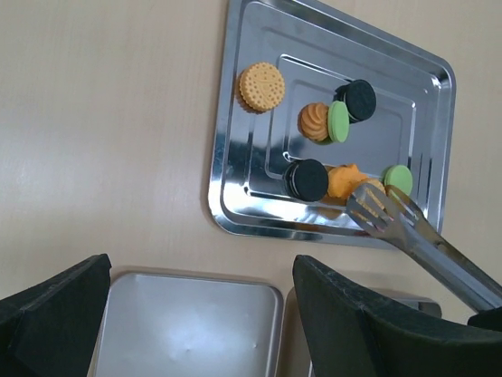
If the orange cookie were moved halfway toward the orange biscuit, would it then be right of the orange biscuit in the camera's view? yes
If the image were rotated 180 degrees, which side would the orange cookie be on, right or left? left
If fog creeps into the image from the top edge, which of the orange biscuit or the orange cookie is swallowed first? the orange biscuit
If the photo were read like a map with north at the top, which of the orange cookie or the orange biscuit would be further south? the orange cookie
